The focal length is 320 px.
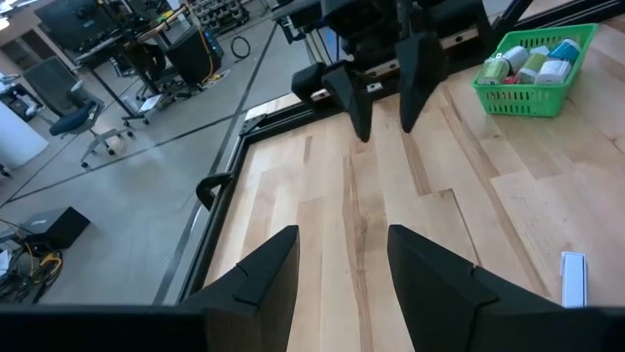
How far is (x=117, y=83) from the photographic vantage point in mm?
4786

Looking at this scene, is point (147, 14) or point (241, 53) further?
point (241, 53)

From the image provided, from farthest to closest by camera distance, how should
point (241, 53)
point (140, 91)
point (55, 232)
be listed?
point (241, 53), point (140, 91), point (55, 232)

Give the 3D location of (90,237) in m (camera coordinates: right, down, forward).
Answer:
(-1.817, 0.504, 2.640)

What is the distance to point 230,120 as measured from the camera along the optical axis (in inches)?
126.91

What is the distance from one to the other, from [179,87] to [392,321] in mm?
4634

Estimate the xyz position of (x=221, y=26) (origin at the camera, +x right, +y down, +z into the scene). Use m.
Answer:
(-1.557, -2.557, 5.563)

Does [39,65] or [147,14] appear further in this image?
[147,14]

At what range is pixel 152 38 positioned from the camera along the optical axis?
4.070m

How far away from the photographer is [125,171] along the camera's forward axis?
3.366 meters

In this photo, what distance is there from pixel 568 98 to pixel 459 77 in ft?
0.593

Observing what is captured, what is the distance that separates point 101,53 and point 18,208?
2.124 meters

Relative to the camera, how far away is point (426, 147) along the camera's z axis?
1.572 feet

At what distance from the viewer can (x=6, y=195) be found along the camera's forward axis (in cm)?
444.6

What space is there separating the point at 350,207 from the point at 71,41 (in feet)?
14.064

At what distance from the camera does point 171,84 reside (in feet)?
14.331

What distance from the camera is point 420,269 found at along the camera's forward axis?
79 millimetres

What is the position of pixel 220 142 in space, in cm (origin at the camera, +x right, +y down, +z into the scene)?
(-83.5, -30.3, 295.4)

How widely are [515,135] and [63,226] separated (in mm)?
3247

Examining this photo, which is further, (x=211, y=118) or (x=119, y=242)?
(x=211, y=118)

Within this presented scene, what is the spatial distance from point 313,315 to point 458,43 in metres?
0.307

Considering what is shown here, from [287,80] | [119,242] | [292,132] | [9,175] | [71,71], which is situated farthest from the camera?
[9,175]

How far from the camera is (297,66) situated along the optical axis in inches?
139.27
